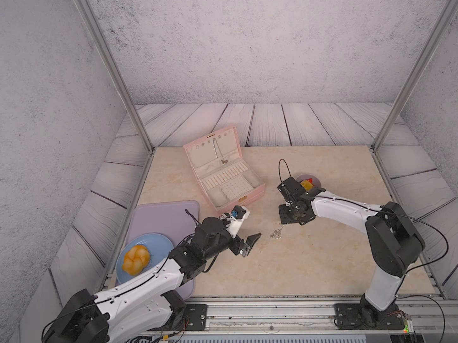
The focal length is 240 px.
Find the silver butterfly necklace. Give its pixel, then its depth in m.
(214, 141), 0.978 m
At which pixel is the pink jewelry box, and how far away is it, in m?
(225, 180), 1.018 m
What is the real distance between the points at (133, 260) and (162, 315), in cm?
29.7
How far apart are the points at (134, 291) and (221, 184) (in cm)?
55.4
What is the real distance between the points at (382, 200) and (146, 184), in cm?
105.1
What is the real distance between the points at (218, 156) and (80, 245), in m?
0.56
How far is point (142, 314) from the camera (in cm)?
55.8
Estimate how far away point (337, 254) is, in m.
0.88
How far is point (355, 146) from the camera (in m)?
1.26
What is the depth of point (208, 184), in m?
1.01
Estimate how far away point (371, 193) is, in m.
1.06
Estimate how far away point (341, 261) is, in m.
0.87
